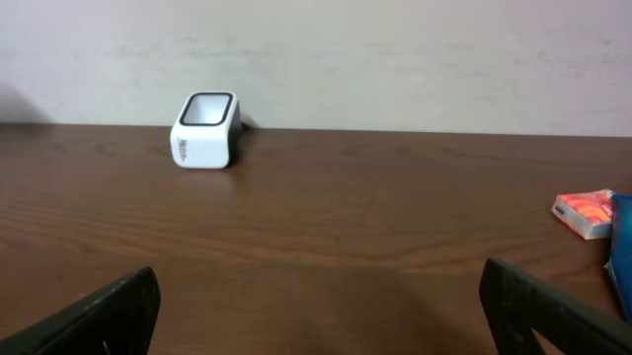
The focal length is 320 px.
How far must I translate sideways so my jaws align with the blue packet seen at (624, 241) in cm?
Answer:
right: 28.3 cm
Does the orange box seen at (583, 210) lie left or right of the jaws?
Answer:
right
How far in the gripper's pointing direction does the blue packet seen at (624, 241) lie beyond the fingertips in cm?
Answer:
around 17.0 cm
How far forward, along the gripper's axis, is the orange box seen at (583, 210) from the tips of the jaws in cm?
Answer:
around 22.8 cm
